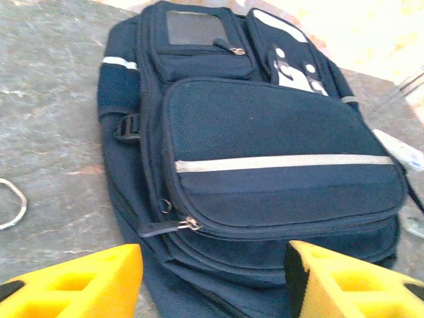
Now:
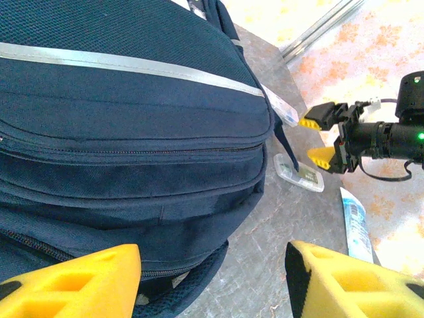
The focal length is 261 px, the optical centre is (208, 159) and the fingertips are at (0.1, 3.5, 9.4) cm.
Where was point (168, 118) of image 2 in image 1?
[308, 204]
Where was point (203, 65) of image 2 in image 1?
[334, 148]
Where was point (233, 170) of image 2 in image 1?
[367, 240]
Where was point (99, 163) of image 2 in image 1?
[258, 239]
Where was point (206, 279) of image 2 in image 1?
out of view
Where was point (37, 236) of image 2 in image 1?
[220, 295]
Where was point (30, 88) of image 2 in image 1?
[215, 190]
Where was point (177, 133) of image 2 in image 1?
[316, 215]
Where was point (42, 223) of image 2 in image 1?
[222, 285]
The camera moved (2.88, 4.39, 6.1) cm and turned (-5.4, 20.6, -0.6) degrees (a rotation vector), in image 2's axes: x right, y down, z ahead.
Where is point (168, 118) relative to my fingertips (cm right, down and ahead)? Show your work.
Match in image 1: (308, 204)
Lens distortion: small
With the camera's turn undone = (308, 204) rotated by (5.4, -20.6, 0.6) degrees = (209, 177)
Shift in y = 177 − 118 = 59 px
Pixels from centre = 177 − 159 = 18 px
Depth = (focal length × move down − pixels from centre × move ahead) / shift = (261 × 4.39 − 18 × 6.1) / 59 = (1145.79 − 109.8) / 59 = 1035.99 / 59 = 17.6 cm
Right of the camera = (x − centre x) × depth / focal length = (168 − 208) × 17.6 / 261 = -2.7 cm
Down from the camera = (y − centre y) × depth / focal length = (118 − 159) × 17.6 / 261 = -2.8 cm
Offset = (right, down, depth) − fingertips = (-2.7, -2.8, 17.6) − (0.1, 3.5, 9.4) = (-2.8, -6.3, 8.2) cm
Would closing now pinch that exact spot? no
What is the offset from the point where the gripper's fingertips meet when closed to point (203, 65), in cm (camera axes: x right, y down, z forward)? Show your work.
Match in image 1: (334, 148)
Lens distortion: small
With the camera's turn undone = (334, 148) rotated by (5.4, -20.6, 0.6) degrees = (232, 126)
Shift in y = 126 − 65 = 61 px
Pixels from centre = 126 − 159 = -33 px
Depth = (focal length × move down − pixels from centre × move ahead) / shift = (261 × 4.39 − (-33) × 6.1) / 61 = (1145.79 − (-201.3)) / 61 = 1347.09 / 61 = 22.1 cm
Right of the camera = (x − centre x) × depth / focal length = (203 − 208) × 22.1 / 261 = -0.4 cm
Down from the camera = (y − centre y) × depth / focal length = (65 − 159) × 22.1 / 261 = -8.0 cm
Offset = (right, down, depth) − fingertips = (-0.4, -8.0, 22.1) − (0.1, 3.5, 9.4) = (-0.5, -11.5, 12.7) cm
Would closing now pinch that exact spot? no
